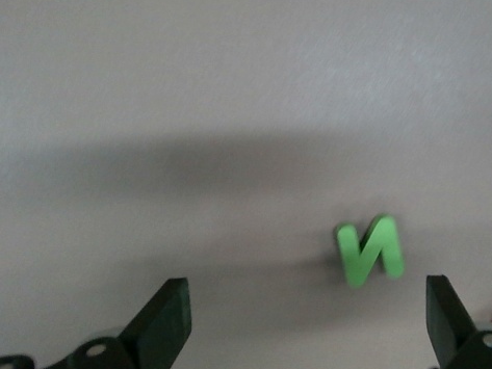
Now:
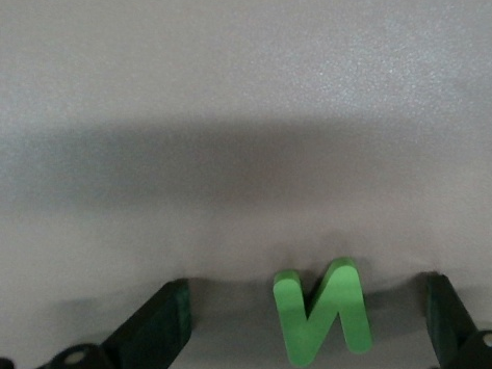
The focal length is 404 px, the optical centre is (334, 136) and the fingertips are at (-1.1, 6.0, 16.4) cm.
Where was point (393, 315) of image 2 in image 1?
[418, 252]
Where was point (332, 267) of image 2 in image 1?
[376, 219]
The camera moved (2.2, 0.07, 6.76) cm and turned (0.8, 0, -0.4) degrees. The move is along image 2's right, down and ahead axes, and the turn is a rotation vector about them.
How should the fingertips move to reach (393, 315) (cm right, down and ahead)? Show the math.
Match in image 1: (418, 252)
Lens distortion: small
Corrected for the turn = (418, 252) rotated by (-0.8, 0, 0.4) degrees = (418, 259)
Shift in y = 259 - 315 = -56 px
Pixels from centre = 259 - 136 = 123 px
Depth = (focal length × move down - pixels from centre × move ahead) / shift = (404 × 0.07 - 123 × 6.76) / (-56) = (28.28 - 831.48) / (-56) = -803.2 / (-56) = 14.3 cm
Right of the camera = (x - centre x) × depth / focal length = (393 - 334) × 14.3 / 404 = 2.1 cm
Down from the camera = (y - centre y) × depth / focal length = (315 - 136) × 14.3 / 404 = 6.3 cm
From the fingertips = (right, down, depth) - fingertips = (2.1, 6.3, 14.3) - (-1.1, 6.0, 16.4) = (3.2, 0.3, -2.1) cm
Between the fingers? maybe
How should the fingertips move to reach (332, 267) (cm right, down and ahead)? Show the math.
Match in image 1: (376, 219)
Lens distortion: small
Corrected for the turn = (376, 219) rotated by (-0.8, 0, 0.4) degrees = (376, 225)
Shift in x = 376 - 332 = 44 px
Pixels from centre = 376 - 334 = 42 px
Depth = (focal length × move right - pixels from centre × move ahead) / shift = (404 × 2.2 - 42 × 6.76) / 44 = (888.8 - 283.92) / 44 = 604.88 / 44 = 13.7 cm
Right of the camera = (x - centre x) × depth / focal length = (332 - 334) × 13.7 / 404 = -0.1 cm
Down from the camera = (y - centre y) × depth / focal length = (267 - 136) × 13.7 / 404 = 4.4 cm
From the fingertips = (right, down, depth) - fingertips = (-0.1, 4.4, 13.7) - (-1.1, 6.0, 16.4) = (1.0, -1.6, -2.7) cm
Between the fingers? maybe
